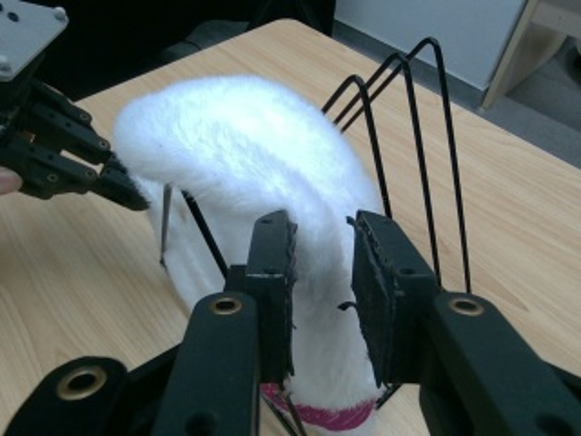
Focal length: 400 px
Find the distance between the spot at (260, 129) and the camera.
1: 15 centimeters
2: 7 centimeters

1: 15 centimeters

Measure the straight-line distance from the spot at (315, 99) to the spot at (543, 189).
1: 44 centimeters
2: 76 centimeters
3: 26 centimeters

3: 26 centimeters

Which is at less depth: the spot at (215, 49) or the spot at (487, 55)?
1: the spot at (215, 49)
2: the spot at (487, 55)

1: the spot at (215, 49)

